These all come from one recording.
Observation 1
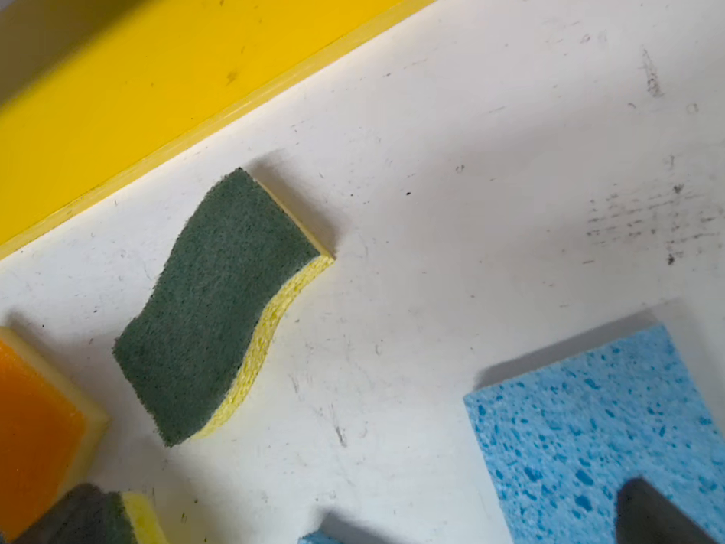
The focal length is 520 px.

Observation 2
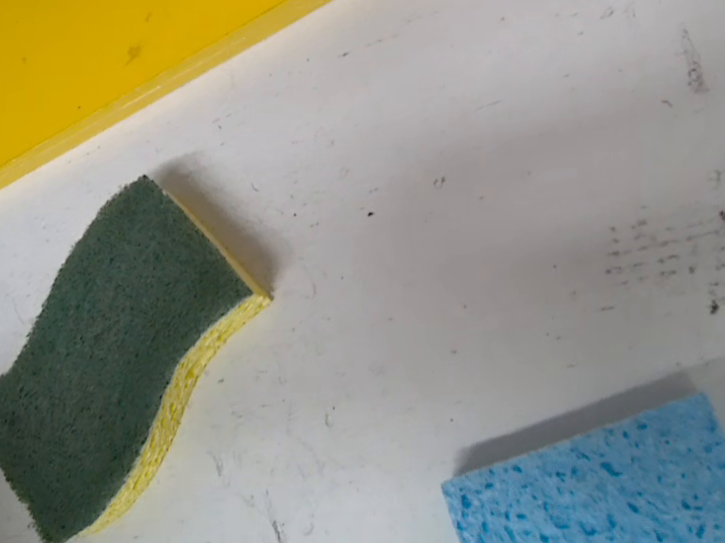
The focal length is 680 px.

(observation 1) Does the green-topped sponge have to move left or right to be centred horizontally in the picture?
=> right
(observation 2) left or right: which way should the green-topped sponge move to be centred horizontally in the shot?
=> right
